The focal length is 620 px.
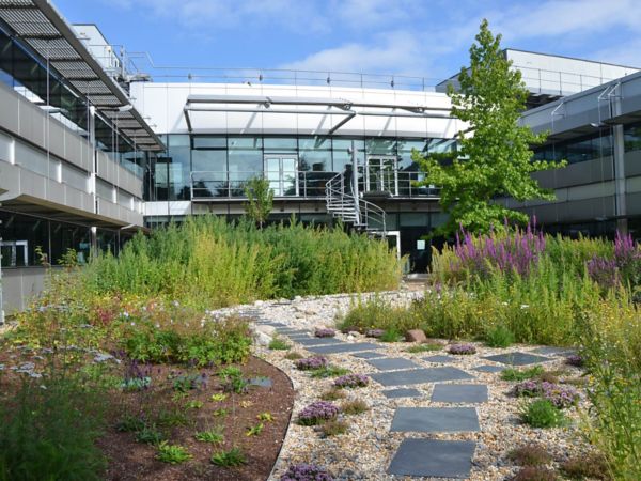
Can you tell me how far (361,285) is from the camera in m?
15.8

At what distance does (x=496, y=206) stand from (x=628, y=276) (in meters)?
13.3

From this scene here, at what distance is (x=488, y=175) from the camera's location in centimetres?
2233

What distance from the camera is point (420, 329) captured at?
8414 millimetres

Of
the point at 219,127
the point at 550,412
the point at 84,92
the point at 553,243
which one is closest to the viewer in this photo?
the point at 550,412

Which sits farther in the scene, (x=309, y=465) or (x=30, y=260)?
(x=30, y=260)

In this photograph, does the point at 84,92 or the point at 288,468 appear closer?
the point at 288,468

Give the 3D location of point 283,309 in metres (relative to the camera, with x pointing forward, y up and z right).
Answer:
(12.30, -1.36, -0.73)

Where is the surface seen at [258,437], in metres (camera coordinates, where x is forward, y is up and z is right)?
(4.25, -1.35, -0.43)

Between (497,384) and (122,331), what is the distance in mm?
4087

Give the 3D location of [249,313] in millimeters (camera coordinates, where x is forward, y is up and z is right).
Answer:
(11539, -1360, -1320)

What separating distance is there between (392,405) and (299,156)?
26098 mm

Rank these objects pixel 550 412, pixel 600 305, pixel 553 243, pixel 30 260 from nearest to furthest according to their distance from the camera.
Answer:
pixel 550 412 < pixel 600 305 < pixel 553 243 < pixel 30 260

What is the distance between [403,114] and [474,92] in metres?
7.22

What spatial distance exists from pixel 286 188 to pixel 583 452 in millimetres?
26414

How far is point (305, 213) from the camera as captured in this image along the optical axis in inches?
1181

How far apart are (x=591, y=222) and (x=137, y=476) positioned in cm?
2644

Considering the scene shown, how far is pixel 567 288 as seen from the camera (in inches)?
326

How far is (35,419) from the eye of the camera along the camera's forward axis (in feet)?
10.7

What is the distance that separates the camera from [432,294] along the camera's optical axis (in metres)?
8.93

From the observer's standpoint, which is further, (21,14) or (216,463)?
(21,14)

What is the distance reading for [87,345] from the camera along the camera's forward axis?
18.8ft

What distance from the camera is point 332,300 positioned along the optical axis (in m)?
13.2
